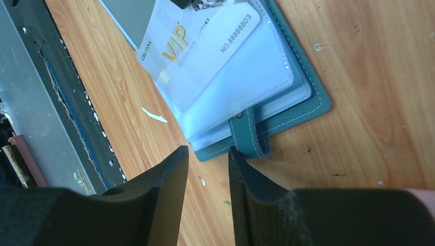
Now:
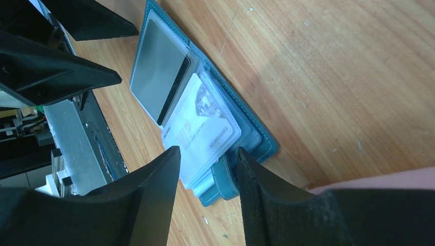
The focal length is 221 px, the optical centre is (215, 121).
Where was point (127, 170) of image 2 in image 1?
[90, 103]
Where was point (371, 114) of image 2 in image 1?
out of view
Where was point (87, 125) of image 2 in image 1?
[25, 30]
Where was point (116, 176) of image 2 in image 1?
[72, 106]
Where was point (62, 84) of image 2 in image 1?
out of view
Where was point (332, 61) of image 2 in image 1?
out of view
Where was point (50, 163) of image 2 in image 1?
out of view
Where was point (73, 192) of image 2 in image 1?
[3, 112]
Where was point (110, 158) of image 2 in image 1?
[64, 83]
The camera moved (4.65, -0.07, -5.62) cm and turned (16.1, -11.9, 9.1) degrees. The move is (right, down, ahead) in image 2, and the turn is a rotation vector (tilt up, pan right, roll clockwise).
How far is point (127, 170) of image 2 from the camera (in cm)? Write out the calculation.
Match in image 1: (90, 103)
Lens distortion: small
Corrected for the turn = (90, 103) rotated by (-16.1, 11.9, -9.1) degrees = (146, 180)
Disparity in x = 146 - 127 = 19 px
Pixels from centre = 146 - 215 = -69 px
Depth = (focal length * move right - pixels from centre * move ahead) / disparity = (221 * 4.65 - (-69) * (-5.62)) / 19 = (1027.65 - 387.78) / 19 = 639.87 / 19 = 33.7 cm
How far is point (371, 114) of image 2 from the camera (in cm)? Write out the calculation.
Match in image 1: out of view, so can't triangulate
Depth: about 9.8 cm
